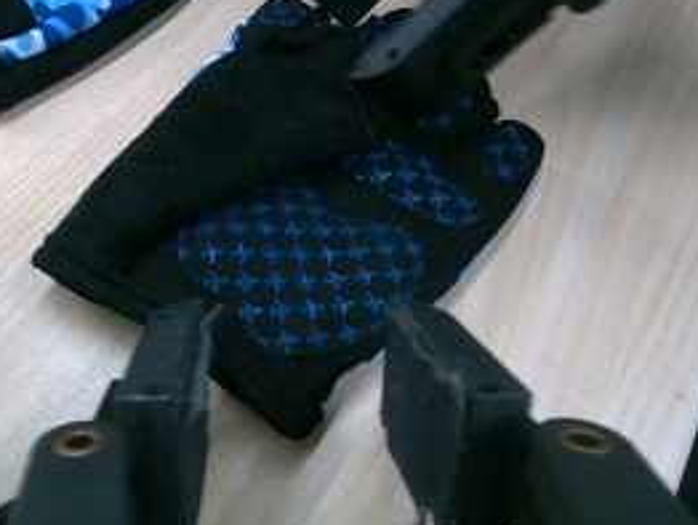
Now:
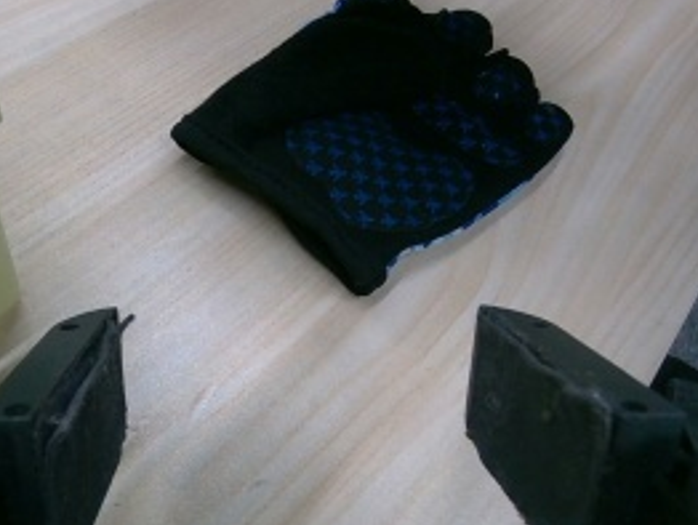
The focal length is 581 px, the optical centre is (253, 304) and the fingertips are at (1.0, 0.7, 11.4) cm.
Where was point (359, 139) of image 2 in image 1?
[272, 223]
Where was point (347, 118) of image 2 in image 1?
[258, 194]
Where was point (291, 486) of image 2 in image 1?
out of view
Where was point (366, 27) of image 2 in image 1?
[268, 70]
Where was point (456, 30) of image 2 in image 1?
[387, 46]
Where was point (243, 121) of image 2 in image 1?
[119, 235]
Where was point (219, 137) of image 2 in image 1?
[89, 265]
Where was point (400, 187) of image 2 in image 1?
[330, 285]
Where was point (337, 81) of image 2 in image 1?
[236, 152]
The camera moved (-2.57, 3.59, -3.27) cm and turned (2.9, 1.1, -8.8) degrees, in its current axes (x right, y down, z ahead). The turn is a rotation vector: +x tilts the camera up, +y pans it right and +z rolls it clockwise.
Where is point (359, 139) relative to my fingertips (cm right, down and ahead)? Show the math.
Match in image 1: (272, 223)
Lens distortion: small
With the camera's turn undone = (272, 223) rotated by (-2.9, -1.1, 8.8) degrees = (271, 256)
Parallax in y = 256 - 139 = 117 px
Pixels from centre = 256 - 304 = -48 px
Depth = (focal length · move down - pixels from centre · move ahead) / parallax = (581 · 3.59 - (-48) · (-3.27)) / 117 = (2085.79 - 156.96) / 117 = 1928.83 / 117 = 16.5 cm
Right of the camera = (x - centre x) · depth / focal length = (359 - 253) · 16.5 / 581 = 3.0 cm
Down from the camera = (y - centre y) · depth / focal length = (139 - 304) · 16.5 / 581 = -4.7 cm
From the fingertips = (right, down, depth) - fingertips = (3.0, -4.7, 16.5) - (1.0, 0.7, 11.4) = (2.0, -5.4, 5.1) cm
Between the fingers? no
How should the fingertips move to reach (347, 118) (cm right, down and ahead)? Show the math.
Match in image 1: (258, 194)
Lens distortion: small
With the camera's turn undone = (258, 194) rotated by (-2.9, -1.1, 8.8) degrees = (261, 225)
Parallax in y = 225 - 118 = 107 px
Pixels from centre = 225 - 304 = -79 px
Depth = (focal length · move down - pixels from centre · move ahead) / parallax = (581 · 3.59 - (-79) · (-3.27)) / 107 = (2085.79 - 258.33) / 107 = 1827.46 / 107 = 17.1 cm
Right of the camera = (x - centre x) · depth / focal length = (347 - 253) · 17.1 / 581 = 2.8 cm
Down from the camera = (y - centre y) · depth / focal length = (118 - 304) · 17.1 / 581 = -5.5 cm
From the fingertips = (right, down, depth) - fingertips = (2.8, -5.5, 17.1) - (1.0, 0.7, 11.4) = (1.8, -6.2, 5.7) cm
Between the fingers? no
